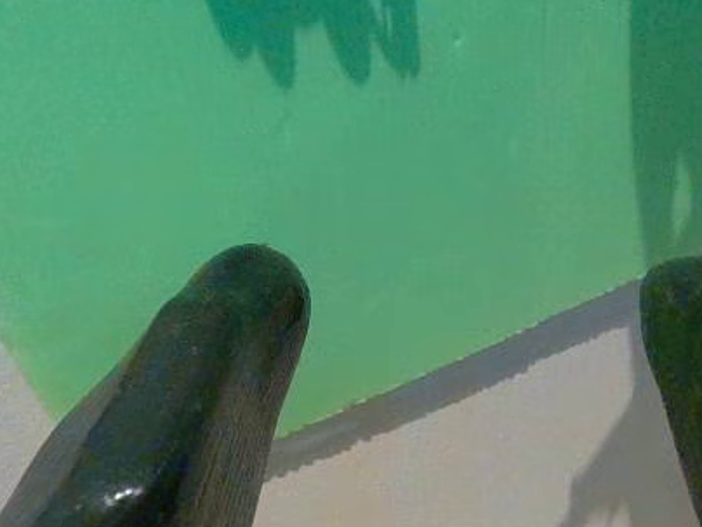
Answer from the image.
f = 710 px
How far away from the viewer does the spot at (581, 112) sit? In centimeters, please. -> The spot at (581, 112) sits about 22.6 cm away.
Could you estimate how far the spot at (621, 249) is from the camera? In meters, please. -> The depth is 0.270 m.
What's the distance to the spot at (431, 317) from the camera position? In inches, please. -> The spot at (431, 317) sits about 9.8 in away.
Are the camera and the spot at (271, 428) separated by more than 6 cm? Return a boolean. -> True
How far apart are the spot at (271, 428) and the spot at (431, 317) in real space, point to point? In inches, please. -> Looks like 6.2 in.
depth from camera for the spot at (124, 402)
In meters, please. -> 0.067 m from the camera.
